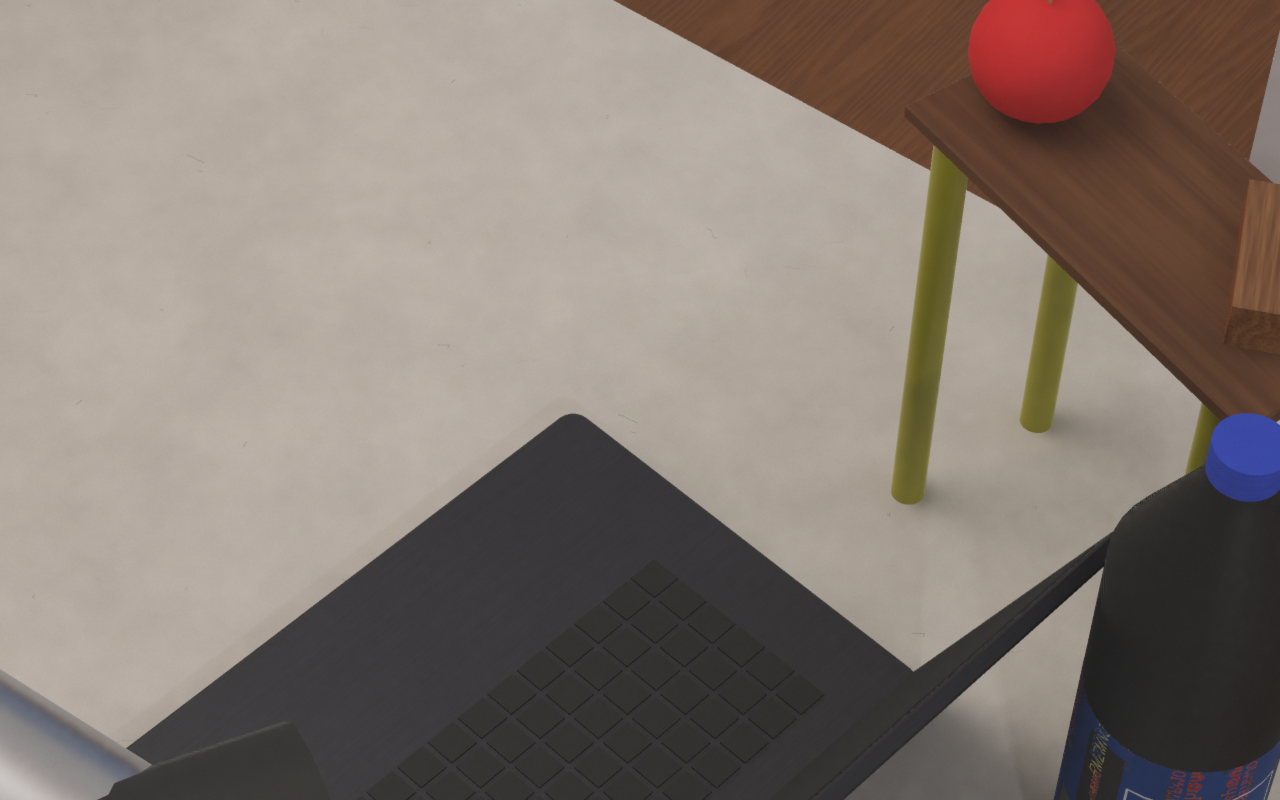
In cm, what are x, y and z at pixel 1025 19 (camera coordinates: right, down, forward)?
(16.2, -16.0, 130.5)

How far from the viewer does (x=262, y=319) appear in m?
1.605

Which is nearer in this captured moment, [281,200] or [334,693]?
[334,693]

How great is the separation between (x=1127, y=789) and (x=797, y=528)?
0.964ft

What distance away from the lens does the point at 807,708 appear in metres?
1.438

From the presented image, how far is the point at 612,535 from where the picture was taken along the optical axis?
1503mm

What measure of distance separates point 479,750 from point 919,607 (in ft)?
0.750

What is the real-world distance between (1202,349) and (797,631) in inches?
11.36

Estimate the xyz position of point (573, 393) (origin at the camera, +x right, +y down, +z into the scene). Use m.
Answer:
(-0.034, -0.003, 1.576)

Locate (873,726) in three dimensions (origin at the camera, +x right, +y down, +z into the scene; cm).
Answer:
(9.8, 13.7, 129.7)

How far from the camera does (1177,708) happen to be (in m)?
1.220

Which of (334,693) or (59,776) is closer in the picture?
(59,776)

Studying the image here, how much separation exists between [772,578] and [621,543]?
7.5 centimetres

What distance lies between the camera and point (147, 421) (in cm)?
156.0

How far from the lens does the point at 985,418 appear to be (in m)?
1.569

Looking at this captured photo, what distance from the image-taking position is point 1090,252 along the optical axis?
4.250ft

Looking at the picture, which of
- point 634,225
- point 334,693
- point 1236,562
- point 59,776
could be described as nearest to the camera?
point 59,776

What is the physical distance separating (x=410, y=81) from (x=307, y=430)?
0.255 metres

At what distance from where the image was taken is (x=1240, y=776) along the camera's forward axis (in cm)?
125.8

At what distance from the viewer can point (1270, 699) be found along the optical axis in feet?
4.001

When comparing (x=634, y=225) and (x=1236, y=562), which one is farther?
(x=634, y=225)

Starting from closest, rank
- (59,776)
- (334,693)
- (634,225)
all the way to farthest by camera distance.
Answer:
(59,776), (334,693), (634,225)

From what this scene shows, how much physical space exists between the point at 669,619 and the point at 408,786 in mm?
152
